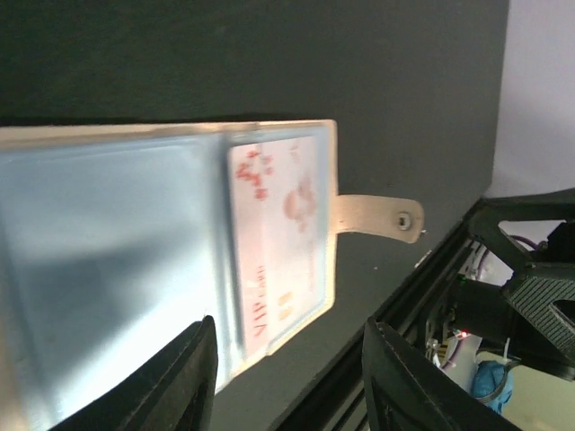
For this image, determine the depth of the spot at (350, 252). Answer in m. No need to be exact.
0.22 m.

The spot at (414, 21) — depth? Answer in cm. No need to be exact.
25 cm.

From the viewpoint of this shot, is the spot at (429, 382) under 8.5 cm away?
Yes.

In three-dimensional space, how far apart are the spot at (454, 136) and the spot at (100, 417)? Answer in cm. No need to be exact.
39 cm.

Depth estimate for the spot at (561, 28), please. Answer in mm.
518 mm.

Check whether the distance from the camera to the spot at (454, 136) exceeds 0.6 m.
No.

